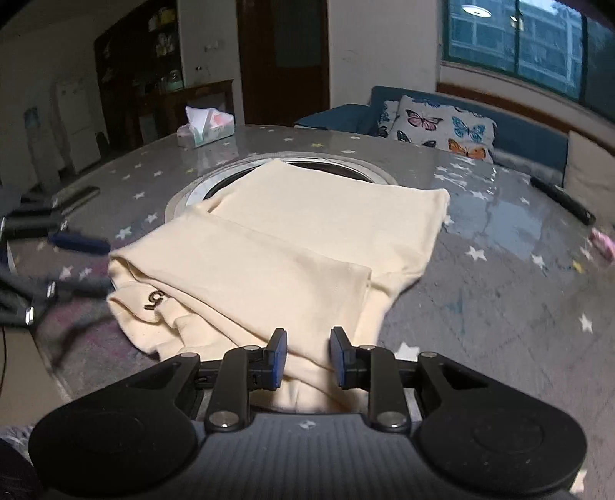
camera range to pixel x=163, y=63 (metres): 2.4
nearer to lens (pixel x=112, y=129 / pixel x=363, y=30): pixel x=363, y=30
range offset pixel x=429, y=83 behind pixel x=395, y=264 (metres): 1.3
